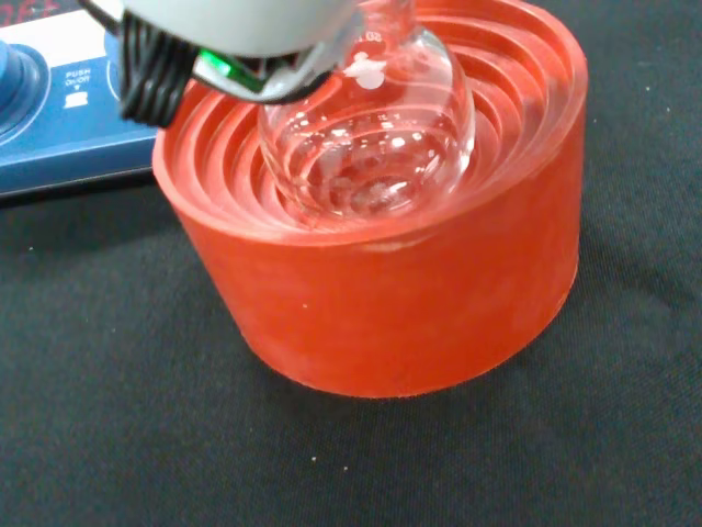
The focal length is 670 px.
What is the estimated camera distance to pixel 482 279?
129mm

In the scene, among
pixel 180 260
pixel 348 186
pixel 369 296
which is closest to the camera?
pixel 369 296

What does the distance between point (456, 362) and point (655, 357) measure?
43mm

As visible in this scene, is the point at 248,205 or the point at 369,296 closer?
the point at 369,296

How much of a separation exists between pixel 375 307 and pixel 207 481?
5.6cm

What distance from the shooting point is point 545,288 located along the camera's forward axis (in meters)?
0.145

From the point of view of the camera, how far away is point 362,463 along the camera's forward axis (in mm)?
141

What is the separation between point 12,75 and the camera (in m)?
0.211

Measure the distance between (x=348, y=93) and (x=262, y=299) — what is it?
0.153 feet

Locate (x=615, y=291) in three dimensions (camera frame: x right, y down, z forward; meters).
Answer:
(0.061, 0.006, 0.158)

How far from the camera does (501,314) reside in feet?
0.455

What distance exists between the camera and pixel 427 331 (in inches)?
5.26

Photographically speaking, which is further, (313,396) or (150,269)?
(150,269)

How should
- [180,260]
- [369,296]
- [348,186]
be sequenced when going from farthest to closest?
[180,260] → [348,186] → [369,296]

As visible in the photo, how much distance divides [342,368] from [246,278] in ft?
0.096

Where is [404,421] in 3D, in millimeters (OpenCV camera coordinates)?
(11, 34, 146)

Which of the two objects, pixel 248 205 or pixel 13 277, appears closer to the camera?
pixel 248 205

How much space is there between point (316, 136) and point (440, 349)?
0.171 ft

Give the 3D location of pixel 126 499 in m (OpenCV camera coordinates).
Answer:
(-0.049, 0.051, 0.146)

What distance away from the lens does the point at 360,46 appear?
13.7cm

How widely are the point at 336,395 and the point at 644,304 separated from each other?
0.241ft

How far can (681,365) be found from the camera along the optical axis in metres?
0.142

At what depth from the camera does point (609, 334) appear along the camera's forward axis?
151mm
